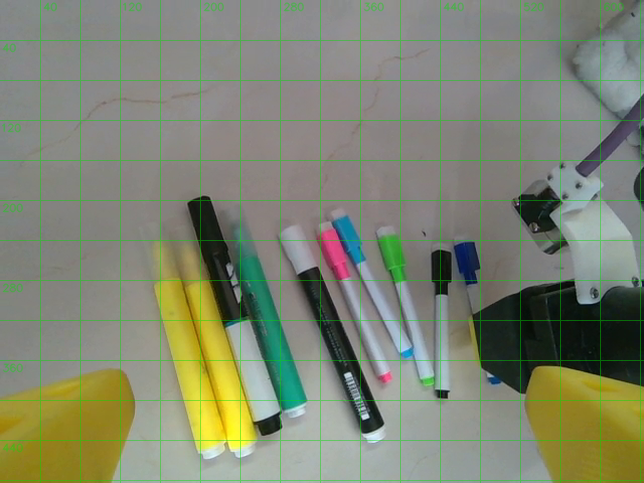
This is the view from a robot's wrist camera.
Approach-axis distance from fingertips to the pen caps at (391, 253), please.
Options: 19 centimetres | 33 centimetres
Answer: 19 centimetres
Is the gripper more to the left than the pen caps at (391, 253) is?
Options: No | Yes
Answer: Yes
